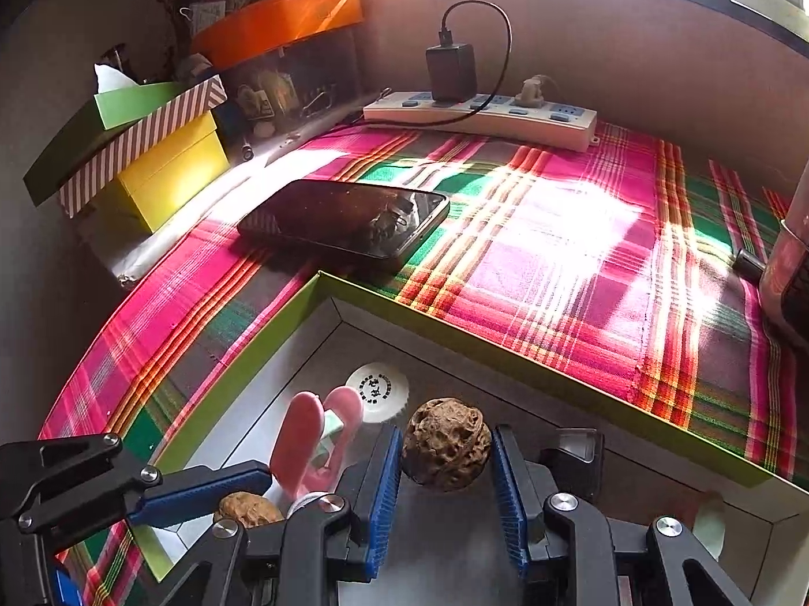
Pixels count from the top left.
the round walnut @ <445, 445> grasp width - 2.7 cm.
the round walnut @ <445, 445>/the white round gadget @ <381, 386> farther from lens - The white round gadget.
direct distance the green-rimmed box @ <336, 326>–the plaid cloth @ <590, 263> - 14.5 cm.
